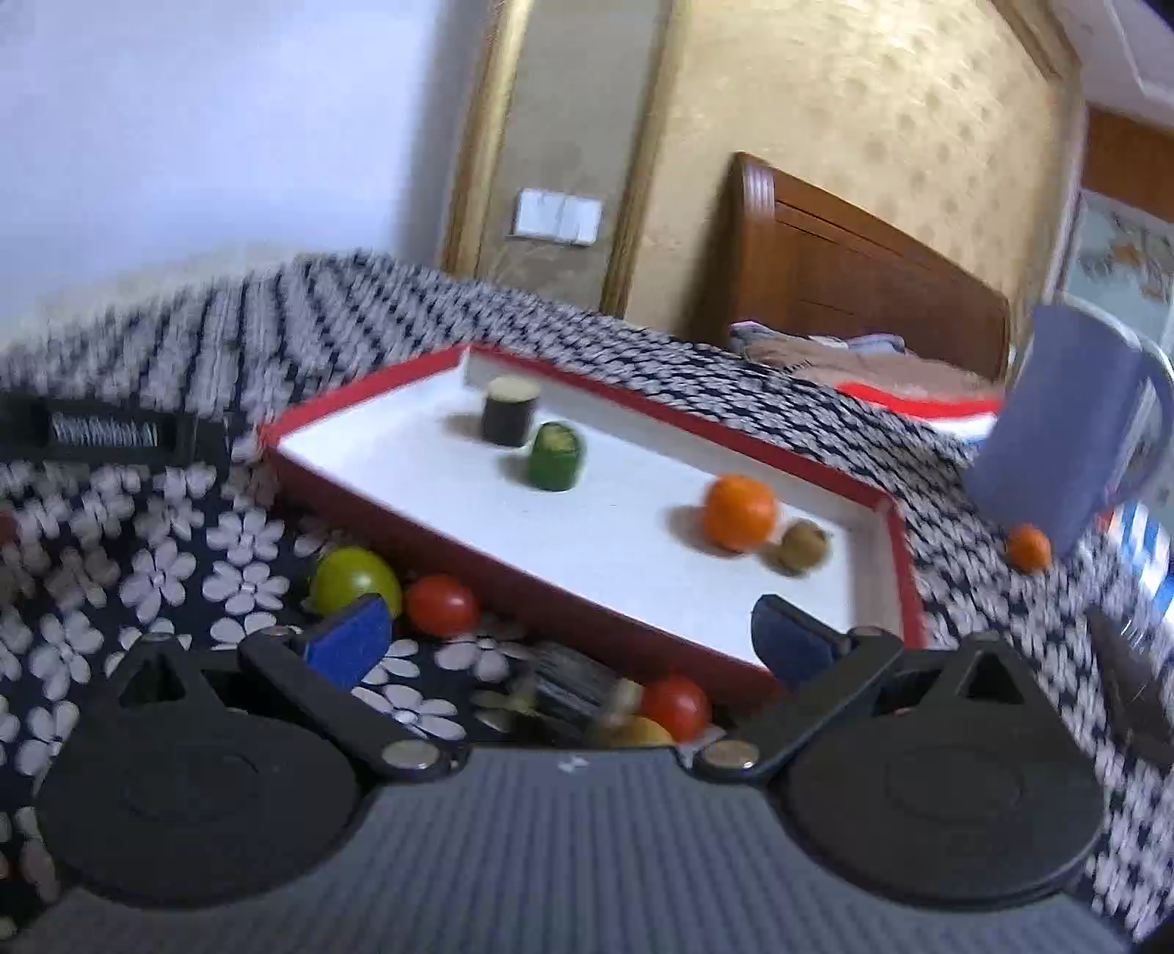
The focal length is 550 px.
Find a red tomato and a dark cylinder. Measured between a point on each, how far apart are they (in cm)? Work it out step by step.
Red tomato: pixel (441, 602), depth: about 19.8 cm
Dark cylinder: pixel (508, 410), depth: about 32.1 cm
Difference in the image plane: about 8.5 cm
Depth difference = 32.1 - 19.8 = 12.3 cm
Total distance = sqrt(difference in the image plane^2 + depth difference^2) = sqrt(8.5^2 + 12.3^2) = 15.0 cm
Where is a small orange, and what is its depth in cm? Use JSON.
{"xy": [1028, 547], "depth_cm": 32.3}
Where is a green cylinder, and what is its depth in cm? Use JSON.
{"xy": [556, 456], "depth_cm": 29.6}
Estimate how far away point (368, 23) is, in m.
0.74
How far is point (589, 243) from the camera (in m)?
1.07
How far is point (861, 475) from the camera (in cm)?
42.2
